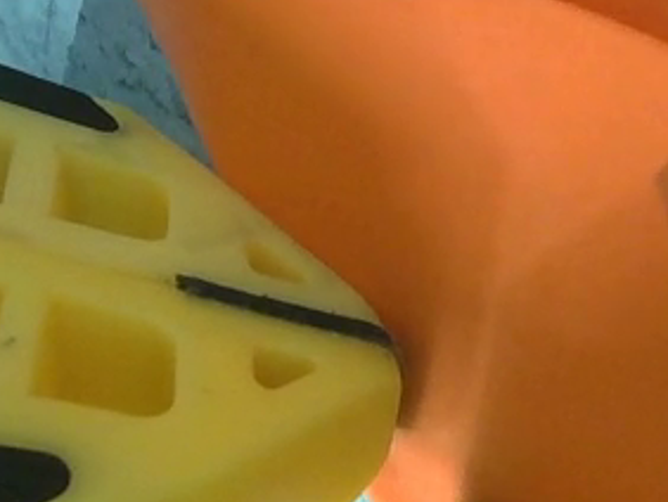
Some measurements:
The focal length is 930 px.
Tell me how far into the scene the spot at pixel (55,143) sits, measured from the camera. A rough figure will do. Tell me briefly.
Depth: 88 millimetres.
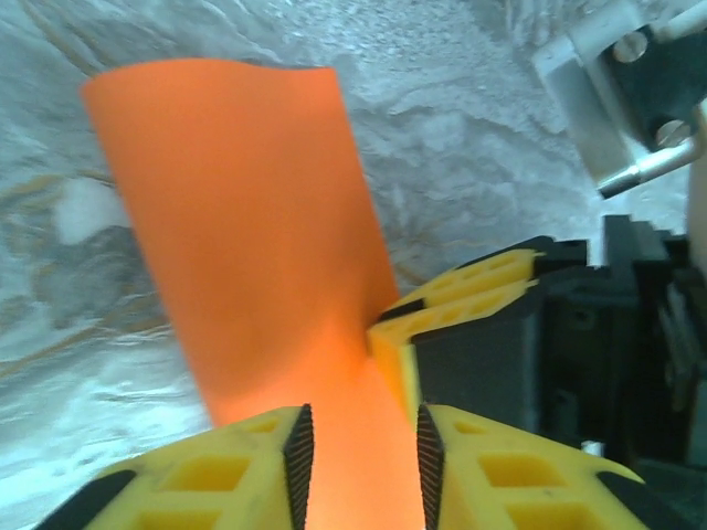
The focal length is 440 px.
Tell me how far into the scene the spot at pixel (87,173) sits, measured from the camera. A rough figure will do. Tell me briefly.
Depth: 122 millimetres.
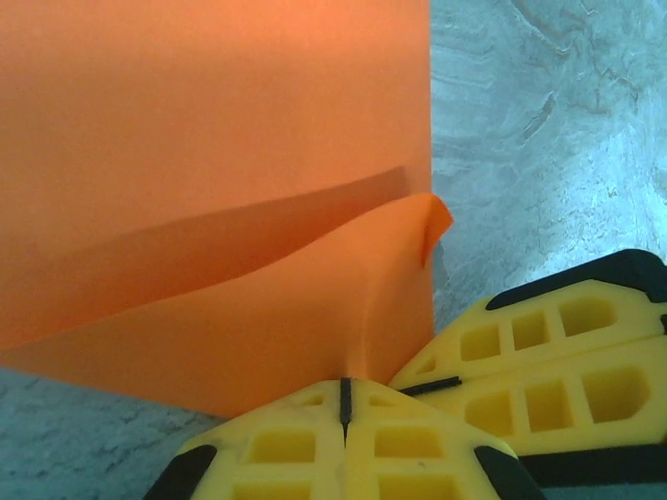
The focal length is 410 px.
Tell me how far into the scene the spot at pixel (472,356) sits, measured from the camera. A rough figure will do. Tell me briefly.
Depth: 103 millimetres.
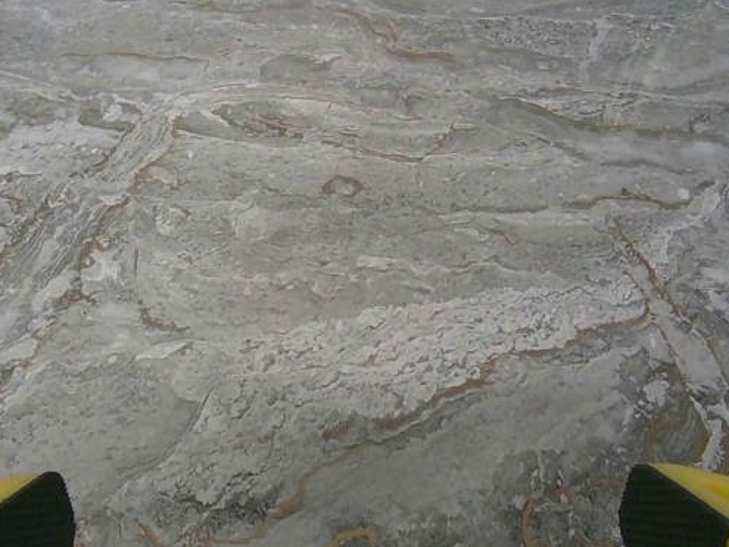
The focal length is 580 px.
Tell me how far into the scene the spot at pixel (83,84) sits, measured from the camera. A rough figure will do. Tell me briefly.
Depth: 245 millimetres.
